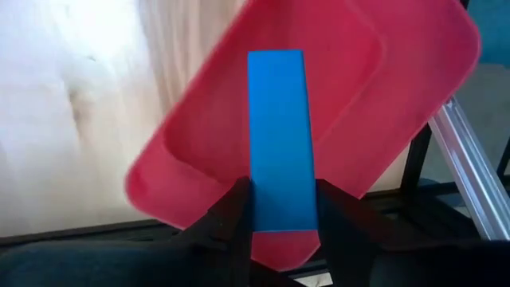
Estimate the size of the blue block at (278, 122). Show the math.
Physical size ≈ 7.4 cm
Edges: (274, 50), (286, 230)
Apparent size = √((286 − 274)² + (230 − 50)²) = 180 px
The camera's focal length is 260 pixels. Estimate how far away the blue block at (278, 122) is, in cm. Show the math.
Distance from the camera = focal length × physical size ÷ apparent size = 260 × 7.4 ÷ 180 = 10.7 cm
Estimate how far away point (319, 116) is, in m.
0.21
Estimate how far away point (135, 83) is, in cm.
16.9
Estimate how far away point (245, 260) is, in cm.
8.3
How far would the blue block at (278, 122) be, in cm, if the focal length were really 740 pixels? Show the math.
Distance from the camera = focal length × physical size ÷ apparent size = 740 × 7.4 ÷ 180 = 30.4 cm
